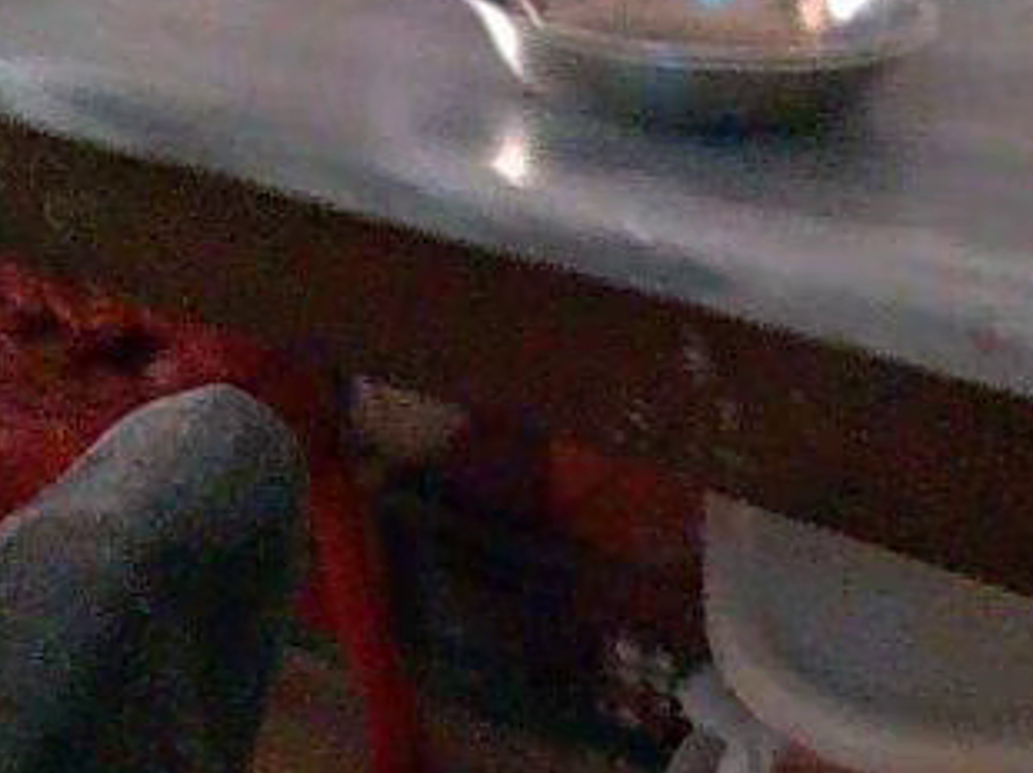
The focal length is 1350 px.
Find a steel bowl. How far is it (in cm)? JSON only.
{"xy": [714, 1], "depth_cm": 44.3}
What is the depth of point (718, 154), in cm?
37.3
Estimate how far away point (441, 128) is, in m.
0.382
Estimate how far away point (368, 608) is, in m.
0.915
